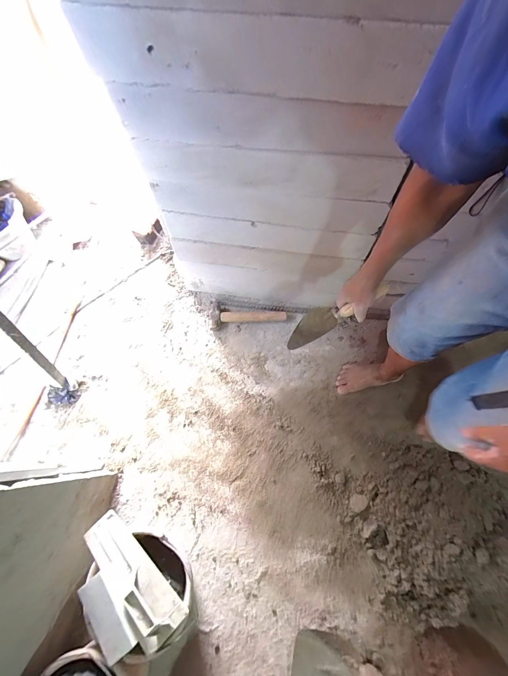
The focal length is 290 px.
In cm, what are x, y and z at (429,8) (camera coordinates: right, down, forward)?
(23.9, -44.8, 39.4)

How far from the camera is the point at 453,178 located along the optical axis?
1.100ft

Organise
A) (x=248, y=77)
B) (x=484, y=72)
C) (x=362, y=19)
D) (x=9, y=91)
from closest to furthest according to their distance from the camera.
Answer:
(x=484, y=72)
(x=362, y=19)
(x=248, y=77)
(x=9, y=91)

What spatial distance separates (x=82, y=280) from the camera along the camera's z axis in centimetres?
106.7

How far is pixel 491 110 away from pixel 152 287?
3.615ft

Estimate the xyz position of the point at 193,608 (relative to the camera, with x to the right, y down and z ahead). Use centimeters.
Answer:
(-14.3, 64.1, 68.9)

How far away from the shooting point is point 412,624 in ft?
2.54

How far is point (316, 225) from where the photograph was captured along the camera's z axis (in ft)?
2.52

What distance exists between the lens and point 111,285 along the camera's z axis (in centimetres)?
108.9

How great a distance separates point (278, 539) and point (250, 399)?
41.9cm

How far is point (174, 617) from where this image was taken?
0.66m

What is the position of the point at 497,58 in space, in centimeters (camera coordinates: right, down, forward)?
(16.3, -18.8, 19.5)

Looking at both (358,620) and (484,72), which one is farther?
(358,620)

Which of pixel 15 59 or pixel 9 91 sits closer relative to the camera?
pixel 15 59

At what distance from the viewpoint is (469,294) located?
1.684 feet

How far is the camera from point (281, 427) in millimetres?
964

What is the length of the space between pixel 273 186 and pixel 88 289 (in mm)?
788

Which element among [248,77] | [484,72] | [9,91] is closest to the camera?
[484,72]

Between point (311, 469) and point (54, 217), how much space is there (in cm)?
121.8

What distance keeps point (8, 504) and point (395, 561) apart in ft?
3.06

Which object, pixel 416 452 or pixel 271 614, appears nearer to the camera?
pixel 271 614

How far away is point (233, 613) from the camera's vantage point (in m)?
0.79

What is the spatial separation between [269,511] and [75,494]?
0.53 meters
